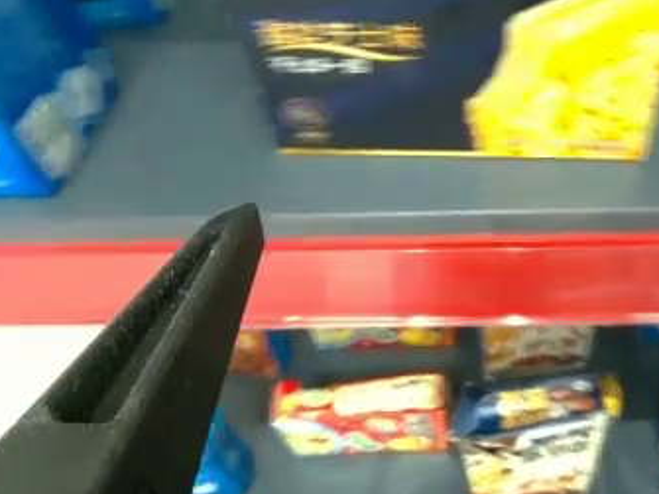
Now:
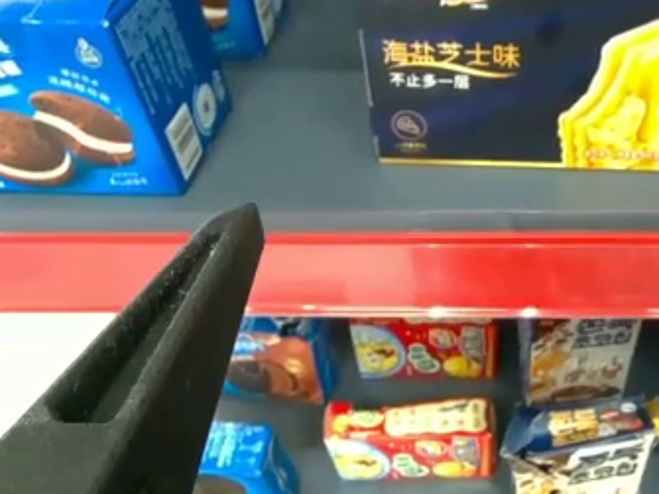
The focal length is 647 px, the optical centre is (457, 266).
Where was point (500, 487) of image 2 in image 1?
[457, 461]
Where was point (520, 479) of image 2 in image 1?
[470, 460]
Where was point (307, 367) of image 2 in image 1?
[259, 341]
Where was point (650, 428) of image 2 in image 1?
[601, 408]
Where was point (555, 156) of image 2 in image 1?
[470, 145]
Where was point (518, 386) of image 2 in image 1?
[477, 356]
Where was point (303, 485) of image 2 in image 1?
[257, 462]
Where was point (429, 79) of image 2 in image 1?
[315, 64]
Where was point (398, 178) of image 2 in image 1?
[302, 171]
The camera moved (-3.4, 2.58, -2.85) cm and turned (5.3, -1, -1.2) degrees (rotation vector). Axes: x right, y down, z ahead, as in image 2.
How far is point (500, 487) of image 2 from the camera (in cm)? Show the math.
Match in image 1: (457, 461)
Lens distortion: small
Corrected for the turn = (457, 461) rotated by (-5.3, 1, 1.2) degrees = (464, 528)
Shift in y = 528 − 487 = 41 px
Pixels from centre = 528 − 266 = 262 px
Depth = (focal length × move down − pixels from centre × move ahead) / shift = (647 × 2.58 − 262 × (-2.85)) / 41 = (1669.26 − (-746.7)) / 41 = 2415.96 / 41 = 58.9 cm
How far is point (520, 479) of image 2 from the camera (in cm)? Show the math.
Match in image 1: (470, 460)
Lens distortion: small
Corrected for the turn = (470, 460) rotated by (-5.3, 1, 1.2) degrees = (477, 528)
Shift in y = 528 − 479 = 49 px
Pixels from centre = 528 − 266 = 262 px
Depth = (focal length × move down − pixels from centre × move ahead) / shift = (647 × 2.58 − 262 × (-2.85)) / 49 = (1669.26 − (-746.7)) / 49 = 2415.96 / 49 = 49.3 cm
